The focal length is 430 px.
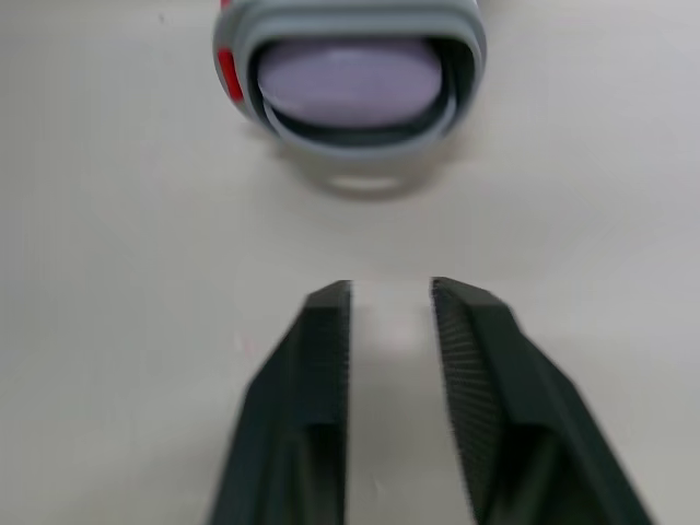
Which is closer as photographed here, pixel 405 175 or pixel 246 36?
pixel 246 36

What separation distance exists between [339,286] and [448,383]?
0.032m

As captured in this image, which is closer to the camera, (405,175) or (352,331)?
(352,331)

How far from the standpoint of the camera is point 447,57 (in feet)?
0.355

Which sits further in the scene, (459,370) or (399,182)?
(399,182)

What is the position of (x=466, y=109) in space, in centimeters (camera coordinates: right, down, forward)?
(3.1, -4.2, 11.7)

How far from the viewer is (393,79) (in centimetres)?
10.2

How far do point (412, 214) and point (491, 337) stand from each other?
6.5 centimetres

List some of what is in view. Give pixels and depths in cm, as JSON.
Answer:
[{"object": "lilac soap bar", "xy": [352, 83], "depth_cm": 10.1}]

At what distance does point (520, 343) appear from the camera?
0.221 feet

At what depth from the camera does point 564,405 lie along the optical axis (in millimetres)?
63

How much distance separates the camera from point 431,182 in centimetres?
13.4

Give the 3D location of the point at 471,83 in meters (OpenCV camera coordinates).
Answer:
(0.031, -0.047, 0.110)

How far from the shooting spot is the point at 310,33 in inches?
3.77

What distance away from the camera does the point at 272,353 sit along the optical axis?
0.236ft

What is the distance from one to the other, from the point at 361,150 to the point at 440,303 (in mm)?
48

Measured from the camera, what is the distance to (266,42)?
9.8 cm
